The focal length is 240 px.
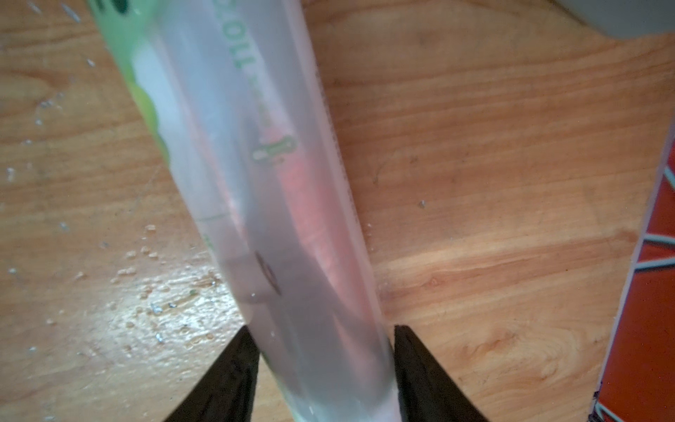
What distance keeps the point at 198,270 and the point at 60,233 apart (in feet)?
0.17

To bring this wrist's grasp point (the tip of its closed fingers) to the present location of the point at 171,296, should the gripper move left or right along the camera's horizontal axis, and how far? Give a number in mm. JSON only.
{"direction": "left", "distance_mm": 71}

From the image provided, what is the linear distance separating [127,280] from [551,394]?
11.38 inches

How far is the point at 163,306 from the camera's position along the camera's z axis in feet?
0.35

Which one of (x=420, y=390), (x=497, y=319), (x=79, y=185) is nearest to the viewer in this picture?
(x=420, y=390)

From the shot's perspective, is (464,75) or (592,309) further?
(592,309)

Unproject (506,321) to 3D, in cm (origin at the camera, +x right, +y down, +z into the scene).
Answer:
(11.3, 6.8, 15.1)

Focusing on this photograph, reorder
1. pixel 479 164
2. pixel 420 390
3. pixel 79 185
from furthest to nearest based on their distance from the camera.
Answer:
pixel 479 164 > pixel 79 185 > pixel 420 390

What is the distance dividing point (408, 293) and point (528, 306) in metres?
0.09

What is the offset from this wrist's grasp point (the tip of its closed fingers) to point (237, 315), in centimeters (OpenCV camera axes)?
(-4.6, -0.2, 1.9)

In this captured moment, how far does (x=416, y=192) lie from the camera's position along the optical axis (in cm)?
11.5

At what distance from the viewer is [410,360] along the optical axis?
0.08 m

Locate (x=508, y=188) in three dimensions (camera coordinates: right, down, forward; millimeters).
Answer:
(93, -9, 124)

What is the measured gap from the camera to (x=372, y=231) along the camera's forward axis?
0.380 feet

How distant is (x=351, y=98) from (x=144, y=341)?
13.7 centimetres

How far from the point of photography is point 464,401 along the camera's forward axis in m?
0.06

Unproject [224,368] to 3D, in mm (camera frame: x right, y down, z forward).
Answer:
(-32, 46, 72)

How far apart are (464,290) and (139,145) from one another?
0.17 meters

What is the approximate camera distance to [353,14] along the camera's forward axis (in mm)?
90

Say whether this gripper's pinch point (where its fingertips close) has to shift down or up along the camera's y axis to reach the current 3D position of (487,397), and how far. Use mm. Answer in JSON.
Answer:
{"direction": "down", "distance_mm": 75}

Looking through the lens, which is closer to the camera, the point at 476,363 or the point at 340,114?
the point at 340,114

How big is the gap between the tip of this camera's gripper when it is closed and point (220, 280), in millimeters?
56

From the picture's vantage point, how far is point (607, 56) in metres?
0.12

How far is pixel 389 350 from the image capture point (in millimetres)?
93

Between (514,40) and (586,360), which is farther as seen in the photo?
(586,360)

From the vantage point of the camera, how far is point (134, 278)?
0.330ft
